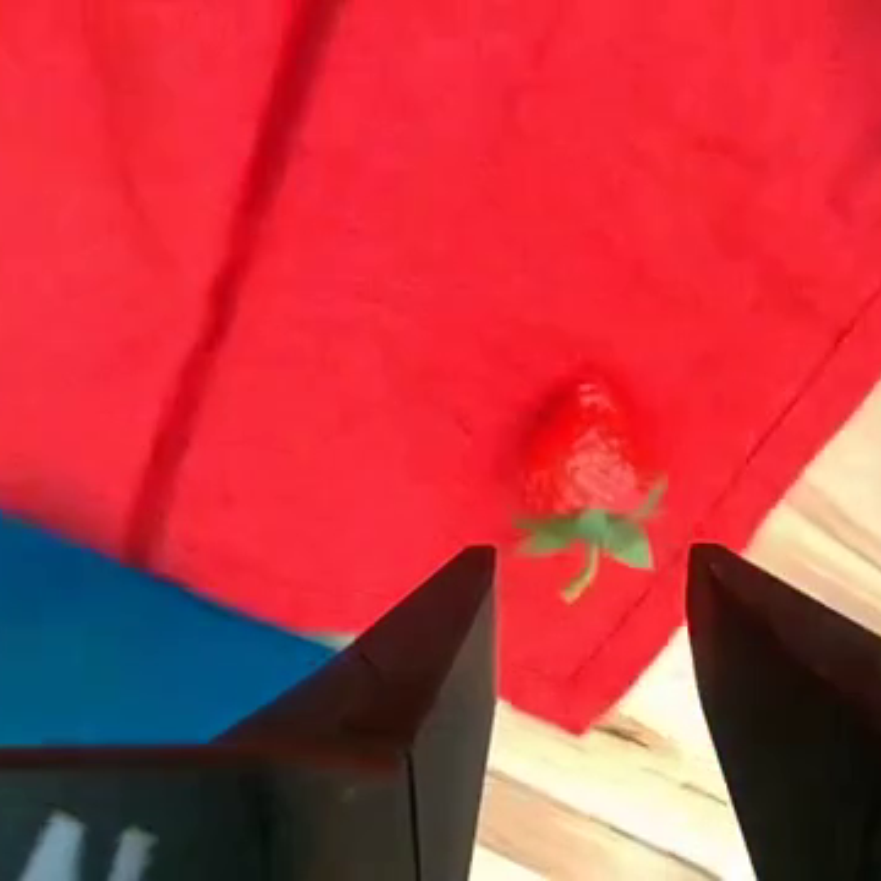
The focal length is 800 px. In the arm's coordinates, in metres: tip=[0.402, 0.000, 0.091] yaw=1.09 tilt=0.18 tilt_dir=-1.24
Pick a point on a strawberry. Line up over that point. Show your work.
Strawberry: at (583, 463)
Where the gripper would land: (618, 340)
Error right in the picture ~ -0.006 m
Error up in the picture ~ -0.022 m
Picture right, in the arm's axes = (cos(yaw), sin(yaw)) = (cos(1.09), sin(1.09)) = (0.462, 0.887)
Picture up, in the arm's axes = (-sin(yaw), cos(yaw)) = (-0.887, 0.462)
Move = error right * picture right + error up * picture up = -0.006 * (0.462, 0.887) + (-0.022) * (-0.887, 0.462) = (0.017, -0.015) m
New position = tip + move = (0.402, 0.000) + (0.017, -0.015) = (0.419, -0.015) m
Length of the move = sqrt(0.017**2 + (-0.015)**2) = 0.023 m
Lined up before moving (within 0.02 m)? 0.023 >= 0.02, so no
